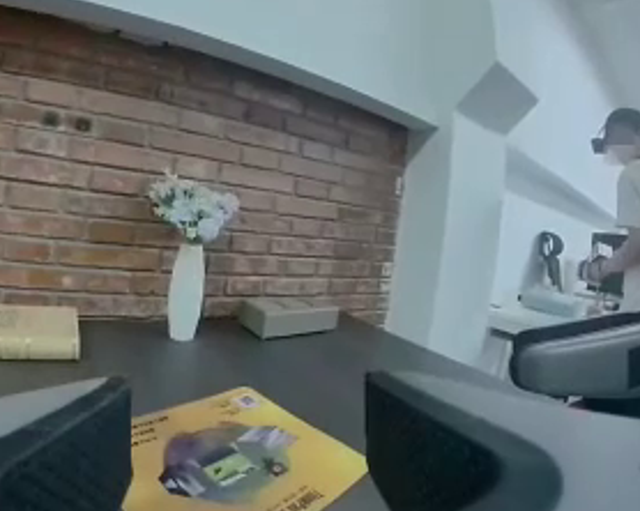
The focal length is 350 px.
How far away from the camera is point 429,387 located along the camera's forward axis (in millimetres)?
85

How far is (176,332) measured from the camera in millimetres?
707

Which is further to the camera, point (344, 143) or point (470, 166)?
point (470, 166)

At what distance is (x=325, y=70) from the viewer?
32.42 inches

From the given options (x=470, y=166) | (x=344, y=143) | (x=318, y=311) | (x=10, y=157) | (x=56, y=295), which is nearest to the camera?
(x=10, y=157)

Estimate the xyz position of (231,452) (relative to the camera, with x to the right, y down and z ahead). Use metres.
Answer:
(-0.103, 0.253, 0.409)

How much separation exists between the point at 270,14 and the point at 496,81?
2.633 feet

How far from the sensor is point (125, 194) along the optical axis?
700mm

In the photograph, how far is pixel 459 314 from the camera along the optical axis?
128.5 cm

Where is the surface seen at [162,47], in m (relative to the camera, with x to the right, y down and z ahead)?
(-0.365, -0.501, 0.683)

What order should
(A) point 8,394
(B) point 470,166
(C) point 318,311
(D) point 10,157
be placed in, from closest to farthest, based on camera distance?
1. (A) point 8,394
2. (D) point 10,157
3. (C) point 318,311
4. (B) point 470,166

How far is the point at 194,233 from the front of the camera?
2.026 ft

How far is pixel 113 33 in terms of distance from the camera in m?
0.605

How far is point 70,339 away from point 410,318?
1.061 meters

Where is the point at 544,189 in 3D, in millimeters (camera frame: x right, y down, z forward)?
(1536, -405, 2220)

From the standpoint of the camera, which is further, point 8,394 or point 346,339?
point 346,339

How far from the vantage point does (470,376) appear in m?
0.785

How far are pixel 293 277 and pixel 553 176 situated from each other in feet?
6.054

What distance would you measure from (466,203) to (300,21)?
0.827 m

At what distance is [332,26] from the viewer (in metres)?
0.816

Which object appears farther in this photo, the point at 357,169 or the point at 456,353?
the point at 456,353

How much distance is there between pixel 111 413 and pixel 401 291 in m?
1.273

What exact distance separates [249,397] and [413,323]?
0.821 meters
